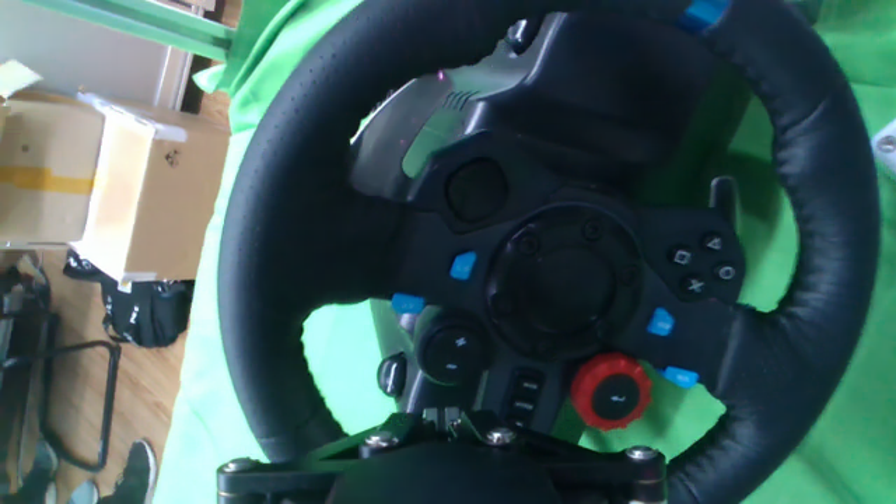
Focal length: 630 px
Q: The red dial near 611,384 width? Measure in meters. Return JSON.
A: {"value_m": 0.034}
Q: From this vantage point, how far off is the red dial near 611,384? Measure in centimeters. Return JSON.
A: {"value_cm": 27.6}
